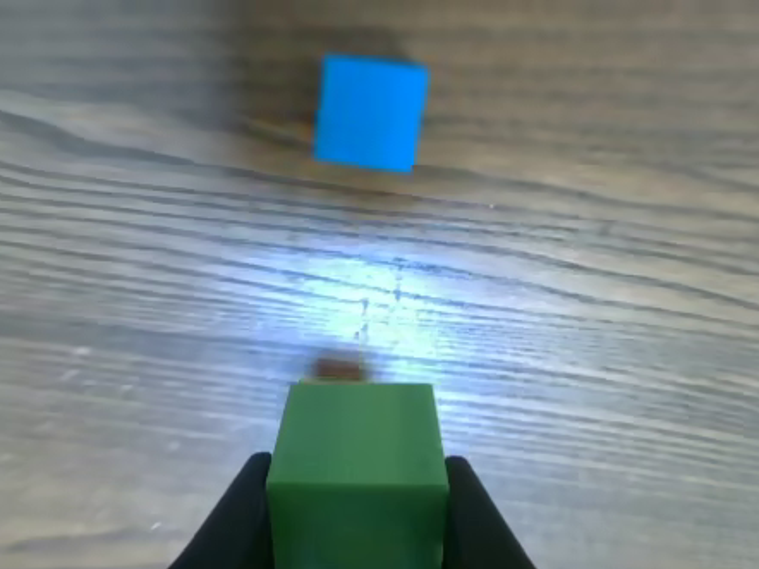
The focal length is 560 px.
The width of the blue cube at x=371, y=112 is 2.7 cm.
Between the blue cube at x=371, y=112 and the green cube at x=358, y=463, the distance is 9.5 cm.
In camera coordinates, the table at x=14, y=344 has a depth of 20.0 cm.
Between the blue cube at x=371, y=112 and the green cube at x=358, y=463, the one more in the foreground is the green cube.
